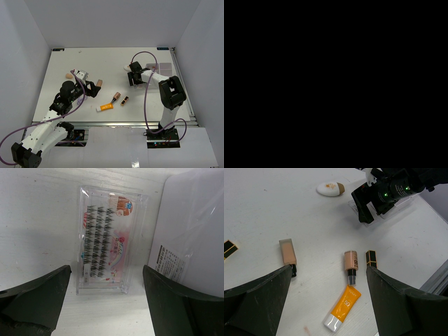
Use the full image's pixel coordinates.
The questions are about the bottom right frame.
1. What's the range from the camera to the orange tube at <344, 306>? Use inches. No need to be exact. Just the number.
13
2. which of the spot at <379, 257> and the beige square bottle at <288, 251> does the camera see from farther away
spot at <379, 257>
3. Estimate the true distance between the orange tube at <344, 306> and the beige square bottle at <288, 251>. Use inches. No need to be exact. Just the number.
8
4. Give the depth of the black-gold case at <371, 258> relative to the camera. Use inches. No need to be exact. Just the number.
16
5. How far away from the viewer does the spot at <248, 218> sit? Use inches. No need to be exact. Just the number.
15
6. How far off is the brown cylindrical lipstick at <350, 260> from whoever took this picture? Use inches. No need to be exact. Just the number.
14
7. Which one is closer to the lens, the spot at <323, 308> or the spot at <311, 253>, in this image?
spot at <323, 308>
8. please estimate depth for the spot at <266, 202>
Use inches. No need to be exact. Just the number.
17
